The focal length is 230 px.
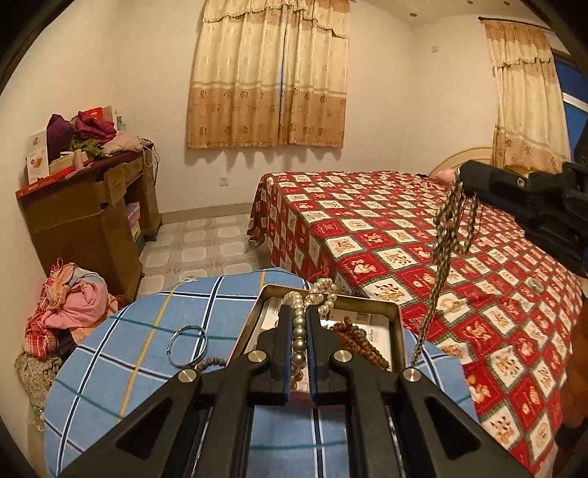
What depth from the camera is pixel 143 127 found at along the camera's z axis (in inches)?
54.80

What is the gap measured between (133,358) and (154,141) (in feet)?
6.50

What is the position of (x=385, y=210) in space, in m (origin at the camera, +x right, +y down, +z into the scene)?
(0.345, -0.166, 0.816)

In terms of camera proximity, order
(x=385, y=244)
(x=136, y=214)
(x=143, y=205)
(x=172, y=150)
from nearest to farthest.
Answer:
(x=385, y=244)
(x=136, y=214)
(x=143, y=205)
(x=172, y=150)

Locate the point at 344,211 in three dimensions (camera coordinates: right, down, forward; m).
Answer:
(0.164, -0.145, 0.756)

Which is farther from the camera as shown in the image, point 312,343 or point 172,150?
point 172,150

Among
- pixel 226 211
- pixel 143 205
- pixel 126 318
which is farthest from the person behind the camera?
pixel 226 211

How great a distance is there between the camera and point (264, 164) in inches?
79.36

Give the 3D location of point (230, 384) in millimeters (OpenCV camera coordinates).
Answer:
(-21, 42, 62)

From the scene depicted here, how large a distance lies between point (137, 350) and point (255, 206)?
121.9 cm

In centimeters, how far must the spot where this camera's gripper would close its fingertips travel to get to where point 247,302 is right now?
23.6

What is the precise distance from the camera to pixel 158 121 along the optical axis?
4.673ft

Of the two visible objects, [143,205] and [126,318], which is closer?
[126,318]

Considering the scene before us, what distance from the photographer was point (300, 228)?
75.2cm

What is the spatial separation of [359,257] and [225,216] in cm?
184.9

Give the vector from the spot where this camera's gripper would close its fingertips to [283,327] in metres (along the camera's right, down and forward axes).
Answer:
(-0.006, -0.001, -0.032)

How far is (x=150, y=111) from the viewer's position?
1347 mm

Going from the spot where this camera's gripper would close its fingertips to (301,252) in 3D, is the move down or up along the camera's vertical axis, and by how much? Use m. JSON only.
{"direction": "up", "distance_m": 0.040}

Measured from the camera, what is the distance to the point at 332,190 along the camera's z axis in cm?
97.7

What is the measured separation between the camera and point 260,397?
65mm

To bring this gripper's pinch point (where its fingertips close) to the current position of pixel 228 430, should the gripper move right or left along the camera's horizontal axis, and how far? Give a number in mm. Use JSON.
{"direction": "left", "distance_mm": 17}

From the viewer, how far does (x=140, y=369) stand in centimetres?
21.8

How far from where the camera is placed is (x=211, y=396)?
0.06m

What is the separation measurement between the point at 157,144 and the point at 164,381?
2.02 meters

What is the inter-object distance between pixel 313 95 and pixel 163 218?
1.84 meters

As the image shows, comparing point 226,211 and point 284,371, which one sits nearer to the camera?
point 284,371

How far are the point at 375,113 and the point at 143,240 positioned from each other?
8.511 ft
